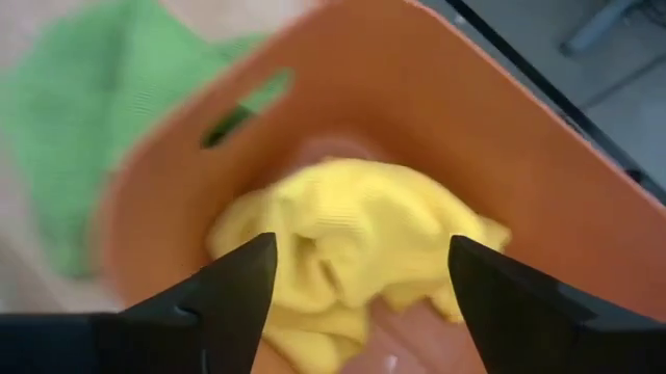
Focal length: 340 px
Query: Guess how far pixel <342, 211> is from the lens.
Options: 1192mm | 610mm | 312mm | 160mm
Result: 160mm
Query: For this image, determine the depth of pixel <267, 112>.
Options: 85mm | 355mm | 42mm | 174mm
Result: 174mm
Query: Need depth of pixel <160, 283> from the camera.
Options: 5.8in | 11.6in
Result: 5.8in
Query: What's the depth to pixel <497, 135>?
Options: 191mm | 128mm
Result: 191mm
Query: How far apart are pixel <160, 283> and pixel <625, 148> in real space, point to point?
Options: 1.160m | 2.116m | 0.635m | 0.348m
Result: 2.116m
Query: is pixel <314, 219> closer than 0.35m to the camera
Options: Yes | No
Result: Yes
